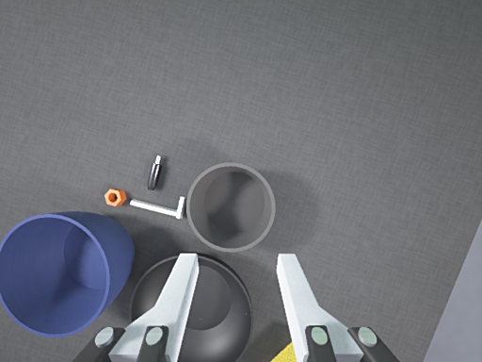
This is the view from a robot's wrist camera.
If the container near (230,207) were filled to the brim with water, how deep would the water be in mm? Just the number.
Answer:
41
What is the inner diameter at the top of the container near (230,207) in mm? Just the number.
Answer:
84
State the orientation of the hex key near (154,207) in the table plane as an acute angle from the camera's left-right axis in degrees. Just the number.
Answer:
13
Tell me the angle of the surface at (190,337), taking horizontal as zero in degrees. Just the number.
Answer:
31
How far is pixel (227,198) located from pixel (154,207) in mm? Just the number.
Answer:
92
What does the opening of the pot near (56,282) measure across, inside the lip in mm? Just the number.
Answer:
117
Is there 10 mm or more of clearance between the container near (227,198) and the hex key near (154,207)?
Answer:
yes
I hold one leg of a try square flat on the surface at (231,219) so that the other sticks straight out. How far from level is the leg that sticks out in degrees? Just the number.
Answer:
90
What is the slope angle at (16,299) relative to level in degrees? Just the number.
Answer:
88
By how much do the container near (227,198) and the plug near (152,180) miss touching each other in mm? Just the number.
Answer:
58
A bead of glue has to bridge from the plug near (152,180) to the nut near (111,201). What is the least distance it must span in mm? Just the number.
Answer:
35
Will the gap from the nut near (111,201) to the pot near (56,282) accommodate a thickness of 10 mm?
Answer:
yes
